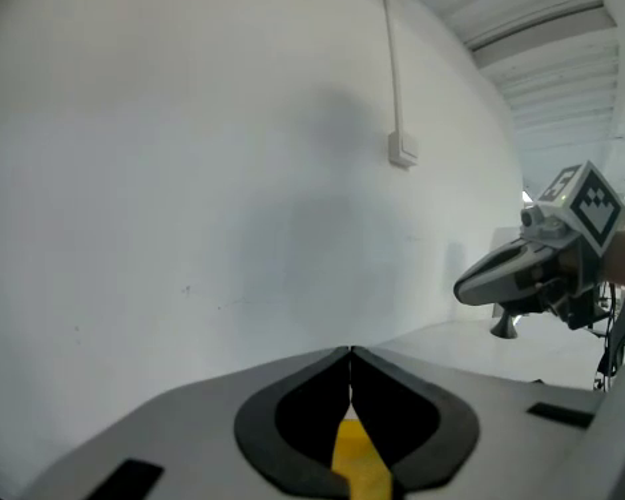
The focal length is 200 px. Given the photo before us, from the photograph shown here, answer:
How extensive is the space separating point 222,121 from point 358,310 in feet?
1.744

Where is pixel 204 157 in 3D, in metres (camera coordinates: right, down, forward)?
(-0.209, -0.172, 0.348)

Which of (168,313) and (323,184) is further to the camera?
(323,184)

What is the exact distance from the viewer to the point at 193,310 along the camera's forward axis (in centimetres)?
35.4

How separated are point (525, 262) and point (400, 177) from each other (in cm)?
49.5

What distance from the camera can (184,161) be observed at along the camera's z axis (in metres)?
0.334

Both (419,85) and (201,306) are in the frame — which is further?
(419,85)

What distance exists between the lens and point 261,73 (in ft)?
1.212

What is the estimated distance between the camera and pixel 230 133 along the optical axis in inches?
14.28

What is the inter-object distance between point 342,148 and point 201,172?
12.63 inches

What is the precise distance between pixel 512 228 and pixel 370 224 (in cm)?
44.6

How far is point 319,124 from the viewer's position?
435 millimetres

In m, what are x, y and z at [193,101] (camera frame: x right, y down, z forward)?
(-0.246, -0.288, 0.326)

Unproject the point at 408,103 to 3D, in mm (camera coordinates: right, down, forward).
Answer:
(317, -522, 554)

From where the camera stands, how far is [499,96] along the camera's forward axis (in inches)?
42.70

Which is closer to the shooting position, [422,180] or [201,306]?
[201,306]

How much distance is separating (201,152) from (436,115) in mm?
841

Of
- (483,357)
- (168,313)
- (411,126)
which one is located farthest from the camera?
(411,126)

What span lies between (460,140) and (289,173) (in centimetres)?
85.9

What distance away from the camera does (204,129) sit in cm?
34.2

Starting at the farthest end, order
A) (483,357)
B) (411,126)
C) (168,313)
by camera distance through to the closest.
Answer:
(411,126)
(483,357)
(168,313)

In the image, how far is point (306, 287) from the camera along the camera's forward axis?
0.443m

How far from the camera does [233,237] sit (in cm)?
38.0
